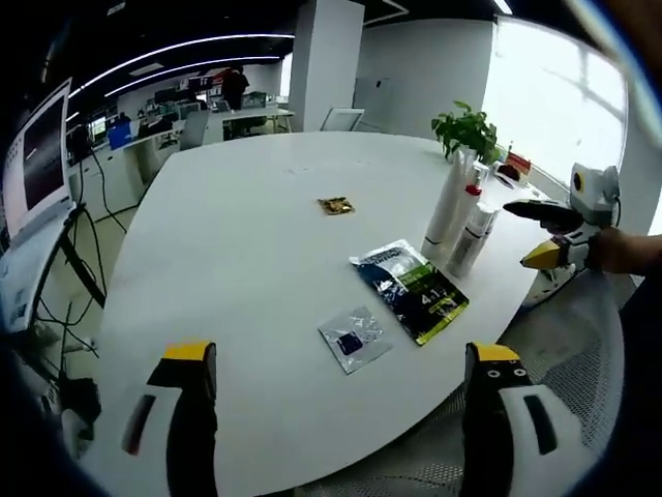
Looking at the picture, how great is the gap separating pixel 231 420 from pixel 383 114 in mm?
3685

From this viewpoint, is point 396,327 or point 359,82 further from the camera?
point 359,82

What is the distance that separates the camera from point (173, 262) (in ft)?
0.923

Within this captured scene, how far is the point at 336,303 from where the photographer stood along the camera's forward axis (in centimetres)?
26.5

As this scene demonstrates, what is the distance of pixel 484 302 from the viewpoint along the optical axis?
0.914 ft

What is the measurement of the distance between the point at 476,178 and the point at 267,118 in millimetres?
3471

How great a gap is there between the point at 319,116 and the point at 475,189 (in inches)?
113.67

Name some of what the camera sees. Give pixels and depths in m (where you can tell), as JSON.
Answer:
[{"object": "potted plant", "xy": [468, 129], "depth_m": 0.789}, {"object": "small gold packet", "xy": [334, 206], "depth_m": 0.445}, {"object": "dark green sachet pack", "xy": [411, 288], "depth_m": 0.289}, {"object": "small clear sachet", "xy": [353, 338]}]

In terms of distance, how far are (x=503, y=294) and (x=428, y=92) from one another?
300.1 cm

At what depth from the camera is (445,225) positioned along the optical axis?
304 millimetres

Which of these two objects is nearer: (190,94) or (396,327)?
(396,327)

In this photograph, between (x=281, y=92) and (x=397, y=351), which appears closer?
(x=397, y=351)

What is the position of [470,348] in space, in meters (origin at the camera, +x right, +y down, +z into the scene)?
(0.070, 0.053, 0.090)

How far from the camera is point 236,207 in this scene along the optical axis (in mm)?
415

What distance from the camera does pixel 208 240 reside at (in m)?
0.330

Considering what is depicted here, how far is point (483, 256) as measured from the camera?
37.0 centimetres

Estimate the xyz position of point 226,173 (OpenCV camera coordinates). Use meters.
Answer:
(-0.322, -0.217, 0.557)

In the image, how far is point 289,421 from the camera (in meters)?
0.151
